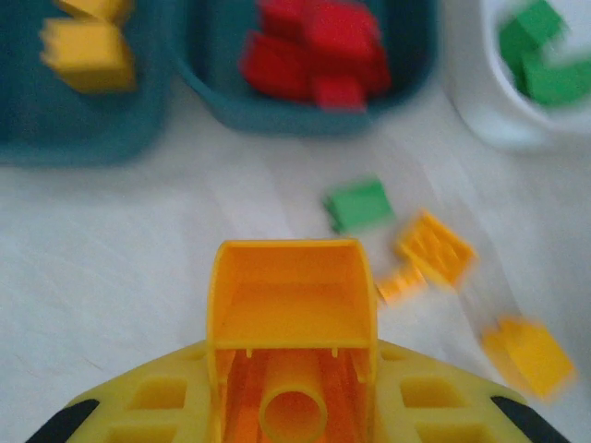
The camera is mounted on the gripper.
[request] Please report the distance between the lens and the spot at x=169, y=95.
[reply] 26.9 centimeters
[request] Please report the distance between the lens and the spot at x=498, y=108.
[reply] 23.9 centimeters
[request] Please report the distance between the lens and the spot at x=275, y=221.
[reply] 26.1 centimeters
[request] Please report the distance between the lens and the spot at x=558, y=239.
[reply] 27.9 centimeters
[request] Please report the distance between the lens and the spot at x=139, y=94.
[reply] 26.7 centimeters
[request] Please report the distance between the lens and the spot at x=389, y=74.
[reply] 26.6 centimeters
